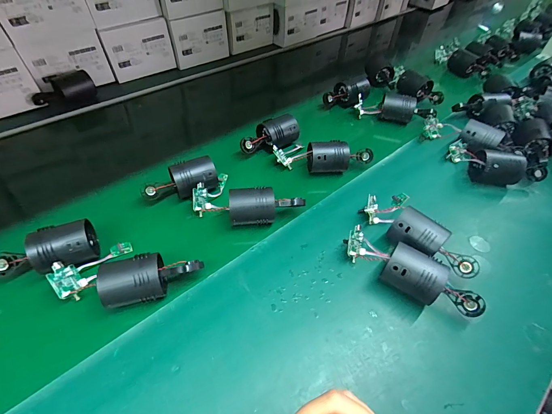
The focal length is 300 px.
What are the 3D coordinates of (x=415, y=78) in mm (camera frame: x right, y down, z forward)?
(333, -309, 719)

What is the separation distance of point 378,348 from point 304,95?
0.990 m

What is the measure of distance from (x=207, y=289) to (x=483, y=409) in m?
0.328

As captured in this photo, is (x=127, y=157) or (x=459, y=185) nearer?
(x=459, y=185)

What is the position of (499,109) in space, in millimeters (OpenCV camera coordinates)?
(467, -204, 629)

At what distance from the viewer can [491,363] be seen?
0.348 metres

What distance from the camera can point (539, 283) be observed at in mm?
414

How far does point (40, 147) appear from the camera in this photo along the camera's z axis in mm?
713

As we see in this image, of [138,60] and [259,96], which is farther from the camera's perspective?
[259,96]

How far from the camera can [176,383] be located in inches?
12.24

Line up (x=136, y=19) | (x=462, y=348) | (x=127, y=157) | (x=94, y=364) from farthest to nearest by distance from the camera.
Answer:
(x=127, y=157) > (x=136, y=19) > (x=462, y=348) > (x=94, y=364)

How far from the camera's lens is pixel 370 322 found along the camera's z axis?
1.191 feet

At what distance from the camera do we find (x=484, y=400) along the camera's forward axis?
1.046 ft

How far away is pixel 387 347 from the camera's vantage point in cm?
34.5

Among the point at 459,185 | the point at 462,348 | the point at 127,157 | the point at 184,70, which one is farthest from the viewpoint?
the point at 127,157

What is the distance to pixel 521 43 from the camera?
100.9cm

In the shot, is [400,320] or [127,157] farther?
[127,157]

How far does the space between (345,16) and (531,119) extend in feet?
2.361

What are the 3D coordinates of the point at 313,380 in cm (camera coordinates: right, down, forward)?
(4.0, 18.4, 31.9)

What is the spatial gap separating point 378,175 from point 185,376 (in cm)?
44.6

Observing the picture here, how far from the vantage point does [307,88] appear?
44.88 inches

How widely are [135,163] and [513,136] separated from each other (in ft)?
3.190

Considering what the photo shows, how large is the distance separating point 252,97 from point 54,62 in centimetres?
53.9
